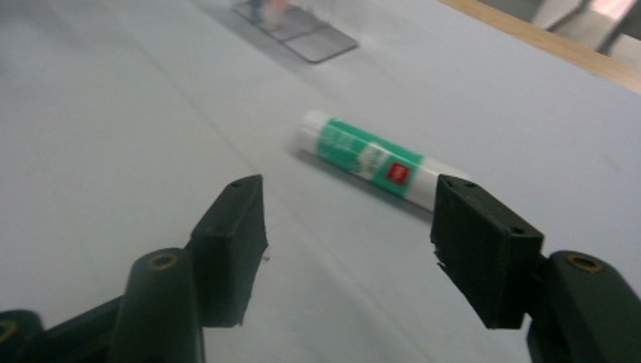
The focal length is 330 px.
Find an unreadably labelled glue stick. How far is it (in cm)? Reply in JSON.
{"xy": [395, 168], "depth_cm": 17.4}
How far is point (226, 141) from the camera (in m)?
0.21
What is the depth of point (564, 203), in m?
0.20
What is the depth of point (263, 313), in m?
0.14
